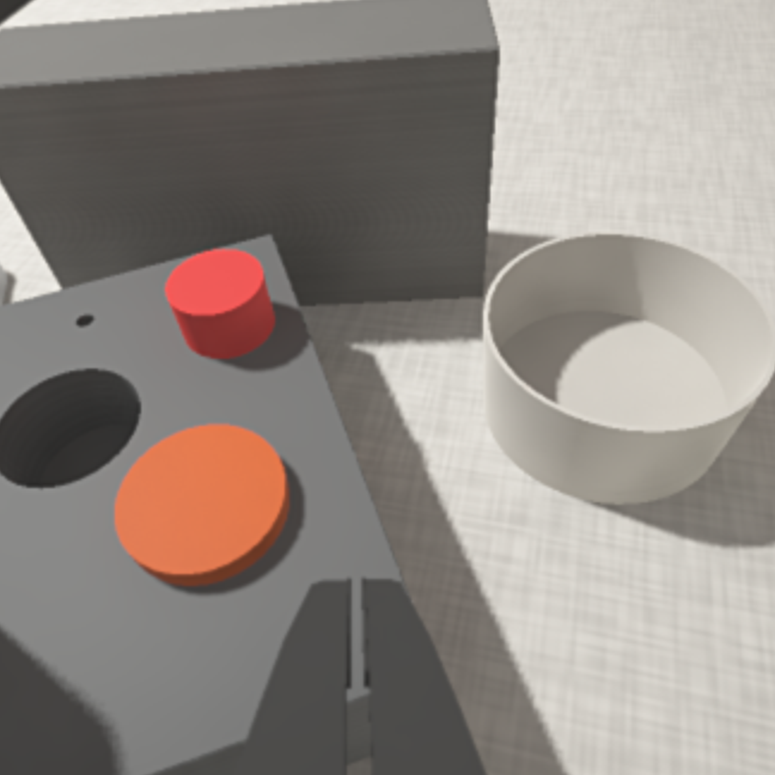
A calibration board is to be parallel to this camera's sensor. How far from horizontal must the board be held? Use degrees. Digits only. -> 40
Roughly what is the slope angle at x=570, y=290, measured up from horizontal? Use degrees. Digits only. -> 87
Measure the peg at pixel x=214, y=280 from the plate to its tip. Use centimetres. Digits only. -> 1.8
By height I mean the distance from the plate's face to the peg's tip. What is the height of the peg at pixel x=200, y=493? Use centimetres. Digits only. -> 0.6
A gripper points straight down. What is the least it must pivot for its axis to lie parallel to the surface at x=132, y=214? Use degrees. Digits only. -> 0
